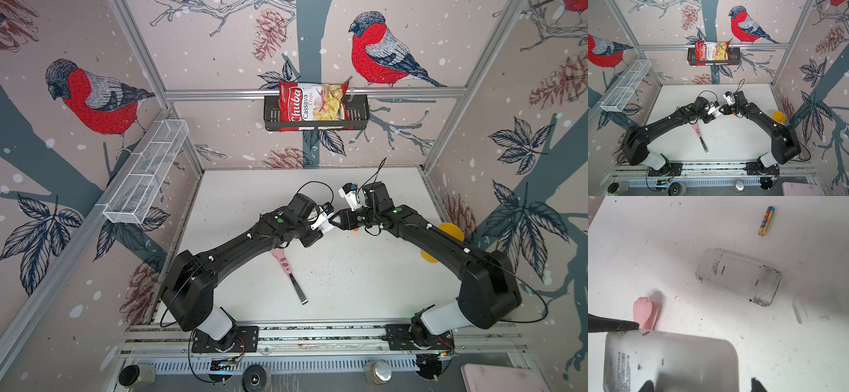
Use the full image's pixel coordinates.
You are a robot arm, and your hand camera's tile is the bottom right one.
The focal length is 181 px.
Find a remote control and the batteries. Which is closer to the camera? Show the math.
Remote control: pixel (683, 356), depth ≈ 8.7 cm
Batteries: pixel (766, 221), depth ≈ 27.0 cm
Comparison: 8.7 < 27.0
Answer: remote control
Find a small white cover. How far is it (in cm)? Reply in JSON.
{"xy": [800, 311], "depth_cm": 22.5}
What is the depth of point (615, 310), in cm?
40.1
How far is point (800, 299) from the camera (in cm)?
22.9
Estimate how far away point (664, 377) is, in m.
0.092
